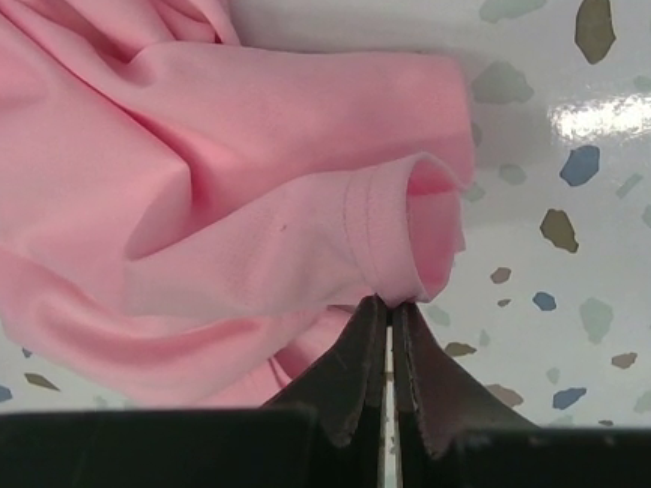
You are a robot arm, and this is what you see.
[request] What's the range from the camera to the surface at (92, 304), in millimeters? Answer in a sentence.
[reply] From where the picture was taken, the surface at (92, 304) is about 250 millimeters away.
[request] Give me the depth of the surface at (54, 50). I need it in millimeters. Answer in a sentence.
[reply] The surface at (54, 50) appears at a camera distance of 207 millimeters.
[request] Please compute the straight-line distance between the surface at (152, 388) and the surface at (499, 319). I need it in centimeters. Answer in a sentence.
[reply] The distance separating the surface at (152, 388) and the surface at (499, 319) is roughly 15 centimeters.
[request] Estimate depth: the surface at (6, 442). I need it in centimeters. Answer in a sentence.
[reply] The surface at (6, 442) lies at roughly 4 centimeters from the camera.
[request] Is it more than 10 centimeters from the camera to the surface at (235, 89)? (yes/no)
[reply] Yes.
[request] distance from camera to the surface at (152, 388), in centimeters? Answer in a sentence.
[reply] The surface at (152, 388) has a depth from the camera of 26 centimeters.
